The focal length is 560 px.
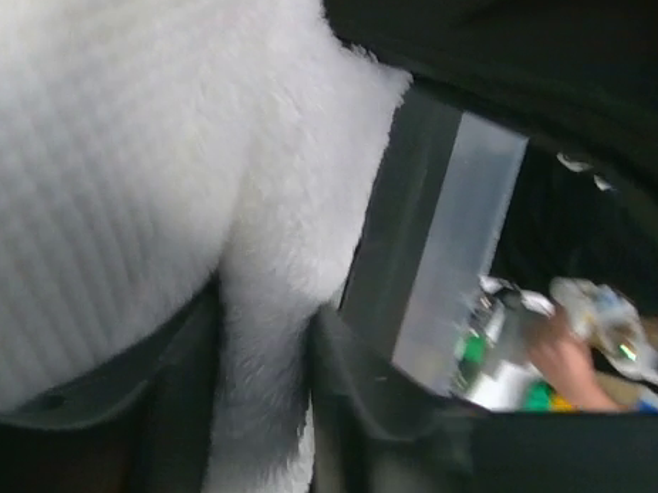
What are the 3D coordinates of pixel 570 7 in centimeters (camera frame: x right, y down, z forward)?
(5.2, -5.2, 12.3)

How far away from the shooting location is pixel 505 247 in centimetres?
105.6

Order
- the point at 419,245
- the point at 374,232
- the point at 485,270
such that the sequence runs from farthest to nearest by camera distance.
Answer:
1. the point at 485,270
2. the point at 419,245
3. the point at 374,232

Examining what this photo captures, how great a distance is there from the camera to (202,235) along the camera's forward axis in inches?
4.84

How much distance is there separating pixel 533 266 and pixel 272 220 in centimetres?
99.0

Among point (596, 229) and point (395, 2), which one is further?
point (596, 229)

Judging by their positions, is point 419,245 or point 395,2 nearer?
point 395,2

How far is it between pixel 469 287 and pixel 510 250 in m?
0.408

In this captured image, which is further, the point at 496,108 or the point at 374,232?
the point at 374,232

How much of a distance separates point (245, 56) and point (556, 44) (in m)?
0.067

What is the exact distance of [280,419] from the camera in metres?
0.129

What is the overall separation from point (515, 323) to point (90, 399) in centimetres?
102.0

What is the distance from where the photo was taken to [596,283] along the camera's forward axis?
983mm

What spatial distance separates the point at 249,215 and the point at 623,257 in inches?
37.95

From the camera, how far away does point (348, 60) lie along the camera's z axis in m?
0.134

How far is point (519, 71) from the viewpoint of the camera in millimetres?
122

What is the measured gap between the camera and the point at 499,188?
25.90 inches

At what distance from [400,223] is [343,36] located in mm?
199

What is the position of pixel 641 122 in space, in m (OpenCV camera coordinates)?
(0.059, -0.024, 0.110)

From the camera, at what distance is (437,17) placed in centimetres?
13.0

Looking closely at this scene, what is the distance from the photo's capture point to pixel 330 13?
134mm

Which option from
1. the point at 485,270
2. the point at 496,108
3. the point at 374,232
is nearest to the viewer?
the point at 496,108

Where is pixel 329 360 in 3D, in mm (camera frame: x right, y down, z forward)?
(0, 20, 99)
